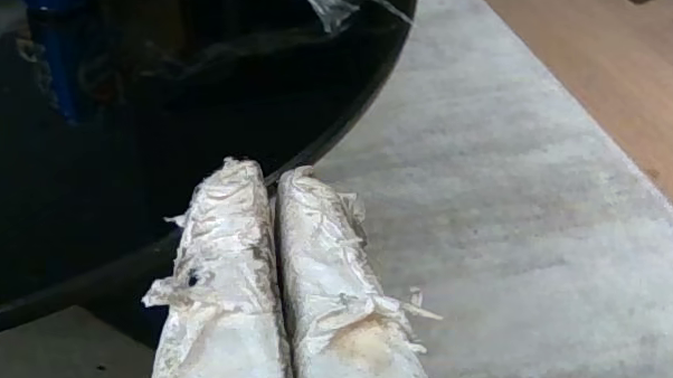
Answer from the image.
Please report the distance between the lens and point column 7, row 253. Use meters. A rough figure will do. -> 0.38 meters
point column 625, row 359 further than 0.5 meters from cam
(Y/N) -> Y
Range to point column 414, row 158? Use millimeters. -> 1146 millimeters
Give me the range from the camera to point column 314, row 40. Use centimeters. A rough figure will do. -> 57 centimeters
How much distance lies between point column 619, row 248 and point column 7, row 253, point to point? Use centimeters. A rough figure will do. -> 86 centimeters
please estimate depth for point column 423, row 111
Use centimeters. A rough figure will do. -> 123 centimeters
